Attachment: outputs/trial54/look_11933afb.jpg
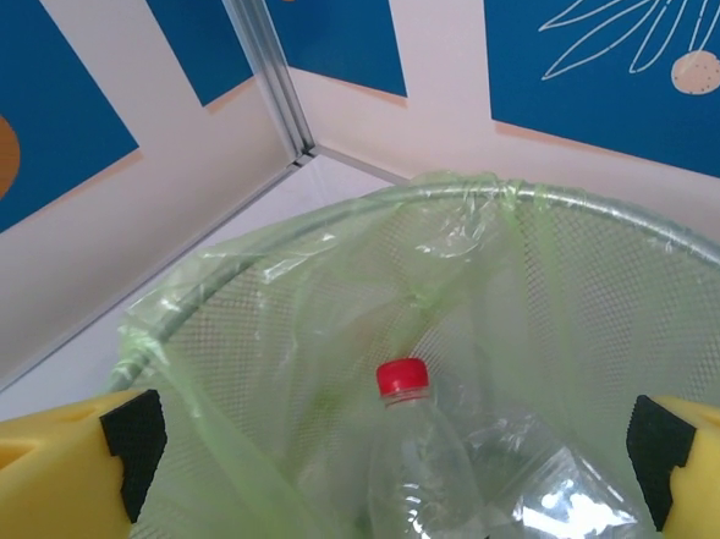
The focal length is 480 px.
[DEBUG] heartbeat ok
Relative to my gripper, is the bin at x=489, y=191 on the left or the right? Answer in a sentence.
Compared with the jaws, the bin at x=489, y=191 is off to the right.
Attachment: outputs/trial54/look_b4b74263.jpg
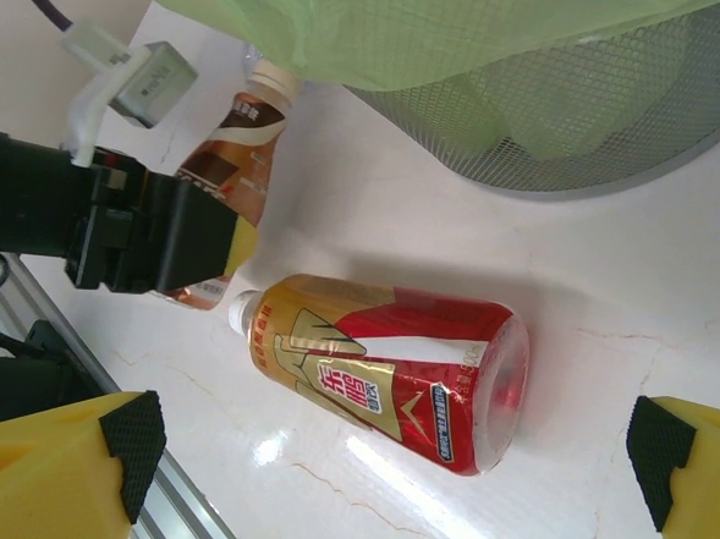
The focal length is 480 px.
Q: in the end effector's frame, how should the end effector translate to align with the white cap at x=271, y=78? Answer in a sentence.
The end effector points straight at the white cap at x=271, y=78 after shifting 80 mm to the left and 29 mm up.
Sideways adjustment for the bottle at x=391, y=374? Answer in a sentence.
Measured sideways from the fingers, the position of the bottle at x=391, y=374 is 1 mm to the left.
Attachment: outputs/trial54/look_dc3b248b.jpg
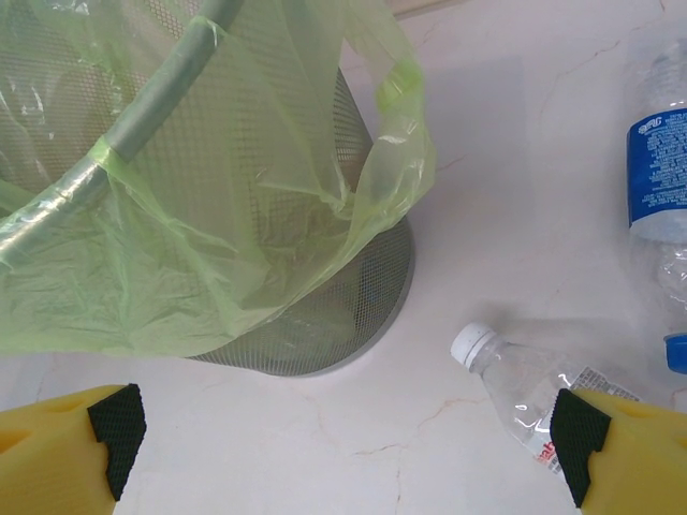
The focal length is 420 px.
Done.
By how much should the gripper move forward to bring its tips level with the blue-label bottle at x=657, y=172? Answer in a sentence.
In the pointing direction, the distance still to close between the jaws and the blue-label bottle at x=657, y=172 is 203 mm.
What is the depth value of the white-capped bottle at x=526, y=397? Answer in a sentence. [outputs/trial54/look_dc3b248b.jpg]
Seen from the camera, the white-capped bottle at x=526, y=397 lies at a depth of 245 mm.
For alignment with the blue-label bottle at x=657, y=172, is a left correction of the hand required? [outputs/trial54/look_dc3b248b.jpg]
nope
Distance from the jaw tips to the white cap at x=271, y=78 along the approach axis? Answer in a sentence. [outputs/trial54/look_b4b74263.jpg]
Along the tool axis, the white cap at x=271, y=78 sits beyond the tool tip by 256 mm.
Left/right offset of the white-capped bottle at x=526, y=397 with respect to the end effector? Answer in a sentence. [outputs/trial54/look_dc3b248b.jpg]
Taken left-right from the claw, the white-capped bottle at x=526, y=397 is located 106 mm to the right.
